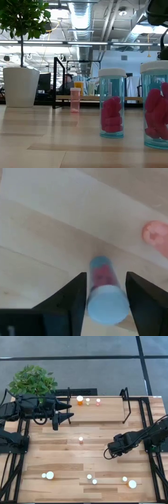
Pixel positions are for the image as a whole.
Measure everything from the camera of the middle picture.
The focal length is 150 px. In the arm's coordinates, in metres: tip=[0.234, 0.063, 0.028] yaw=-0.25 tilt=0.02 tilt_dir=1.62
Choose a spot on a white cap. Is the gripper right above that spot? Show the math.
White cap: at (93, 303)
Going straight down, the gripper lands at: (107, 277)
Error right in the picture ≈ -0.010 m
Error up in the picture ≈ -0.002 m
Picture right, in the arm's axes = (cos(yaw), sin(yaw)) = (cos(-0.25), sin(-0.25)) = (0.969, -0.247)
Picture up, in the arm's axes = (-sin(yaw), cos(yaw)) = (0.247, 0.969)
Move = error right × picture right + error up × picture up = -0.010 × (0.969, -0.247) + (-0.002) × (0.247, 0.969) = (-0.010, 0.001) m
New position = tip + move = (0.234, 0.063) + (-0.010, 0.001) = (0.224, 0.064) m
Length of the move = √((-0.010)² + 0.001²) = 0.010 m
Lined up (within 0.02 m)? 0.010 < 0.02, so yes
